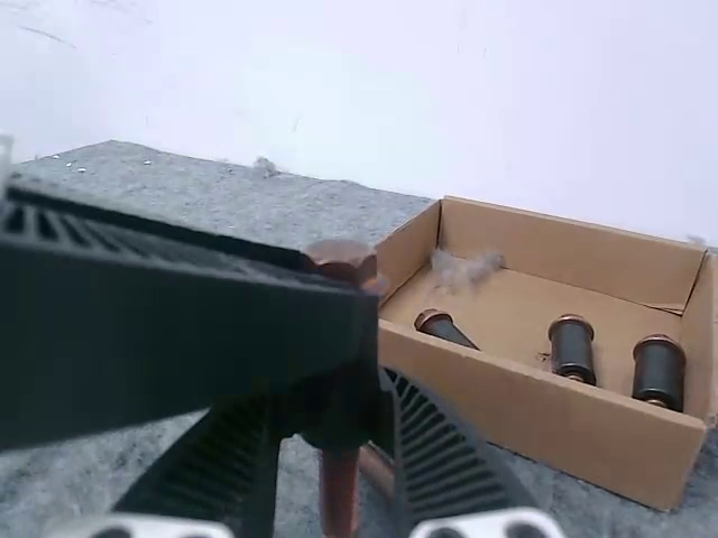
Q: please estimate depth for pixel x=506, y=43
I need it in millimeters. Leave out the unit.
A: 384
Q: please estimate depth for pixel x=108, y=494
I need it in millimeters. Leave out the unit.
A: 183
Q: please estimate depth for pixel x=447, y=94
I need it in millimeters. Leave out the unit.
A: 422
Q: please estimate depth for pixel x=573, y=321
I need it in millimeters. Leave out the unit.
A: 246
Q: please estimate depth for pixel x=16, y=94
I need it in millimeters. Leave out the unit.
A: 743
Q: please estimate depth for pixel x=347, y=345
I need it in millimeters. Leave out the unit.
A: 102
